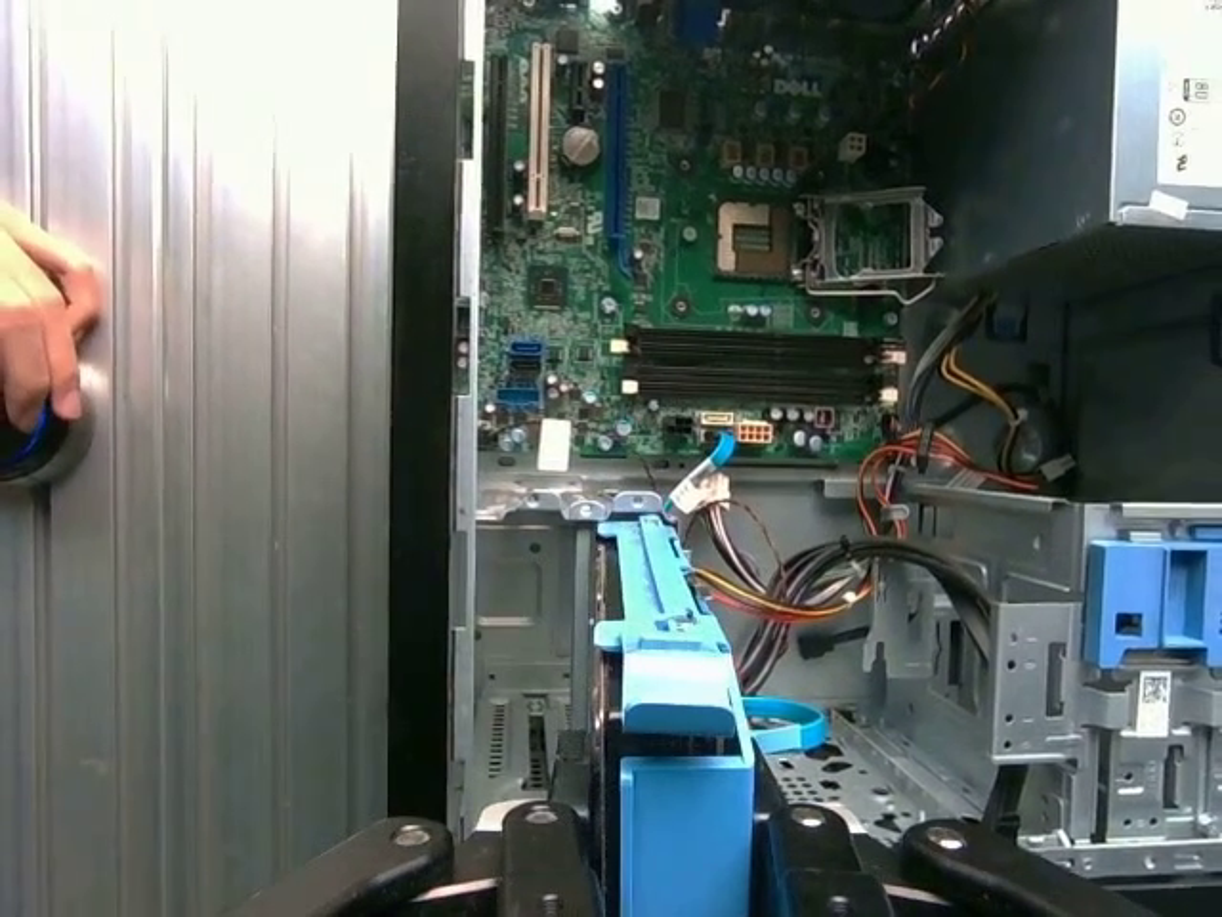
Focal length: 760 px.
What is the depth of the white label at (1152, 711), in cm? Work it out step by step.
Real size ≈ 2.5 cm
Edges: (1151, 737), (1154, 672)
Size in the image = sqrt((1154 - 1151)^2 + (737 - 672)^2) = 65 px
Depth = focal length * real size / size in the image = 760 * 2.5 / 65 = 29.2 cm
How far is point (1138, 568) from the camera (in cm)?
27.1
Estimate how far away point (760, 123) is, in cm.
40.4
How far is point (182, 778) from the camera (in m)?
0.401
